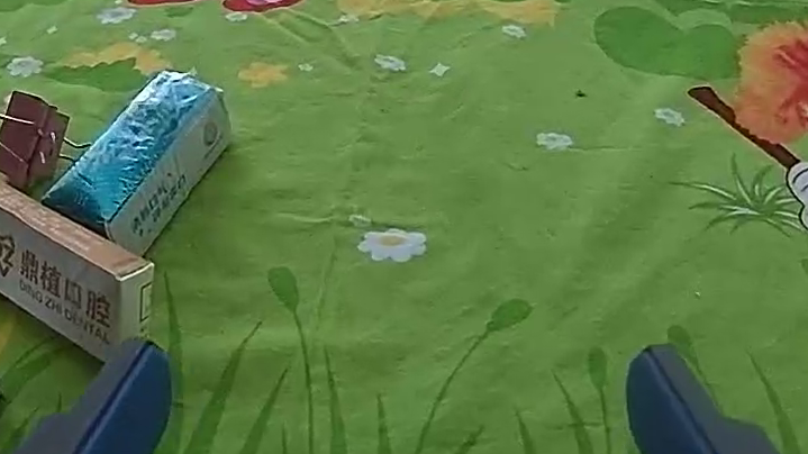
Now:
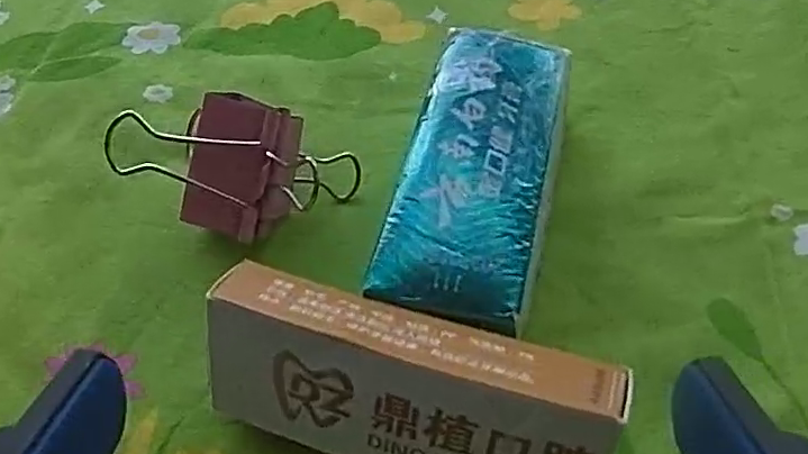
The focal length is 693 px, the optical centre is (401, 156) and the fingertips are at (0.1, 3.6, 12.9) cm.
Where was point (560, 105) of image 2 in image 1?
[200, 122]
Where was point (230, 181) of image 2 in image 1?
[18, 145]
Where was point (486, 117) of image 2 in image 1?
[144, 119]
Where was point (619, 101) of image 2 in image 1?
[279, 136]
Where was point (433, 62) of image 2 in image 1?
[142, 89]
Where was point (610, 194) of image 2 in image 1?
[240, 191]
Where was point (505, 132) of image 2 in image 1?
[150, 128]
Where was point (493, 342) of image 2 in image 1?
[86, 233]
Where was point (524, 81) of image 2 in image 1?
[177, 101]
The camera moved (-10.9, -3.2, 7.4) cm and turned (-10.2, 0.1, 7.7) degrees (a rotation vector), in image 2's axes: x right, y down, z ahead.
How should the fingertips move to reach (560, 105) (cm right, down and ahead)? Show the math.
In image 1: (200, 122)
Lens distortion: small
Corrected for the turn = (200, 122) rotated by (10.2, -0.1, -7.7) degrees = (183, 25)
Disparity in x = 183 - 560 = -377 px
Pixels from centre = 183 - 401 = -218 px
Depth = (focal length × move right - pixels from centre × move ahead) / disparity = (693 × (-10.9) - (-218) × 7.4) / (-377) = (-7553.7 - (-1613.2)) / (-377) = -5940.5 / (-377) = 15.8 cm
Right of the camera = (x - centre x) × depth / focal length = (560 - 401) × 15.8 / 693 = 3.6 cm
Down from the camera = (y - centre y) × depth / focal length = (105 - 156) × 15.8 / 693 = -1.2 cm
From the fingertips = (right, down, depth) - fingertips = (3.6, -1.2, 15.8) - (0.1, 3.6, 12.9) = (3.5, -4.8, 2.9) cm
Between the fingers? no
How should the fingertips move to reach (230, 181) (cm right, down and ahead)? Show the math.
In image 1: (18, 145)
Lens distortion: too large to triangulate
Depth ≈ 15.8 cm
Right of the camera = (x - centre x) × depth / focal length = (230 - 401) × 15.8 / 693 = -3.9 cm
Down from the camera = (y - centre y) × depth / focal length = (181 - 156) × 15.8 / 693 = 0.6 cm
From the fingertips = (right, down, depth) - fingertips = (-3.9, 0.6, 15.8) - (0.1, 3.6, 12.9) = (-4.0, -3.0, 2.9) cm
Between the fingers? no
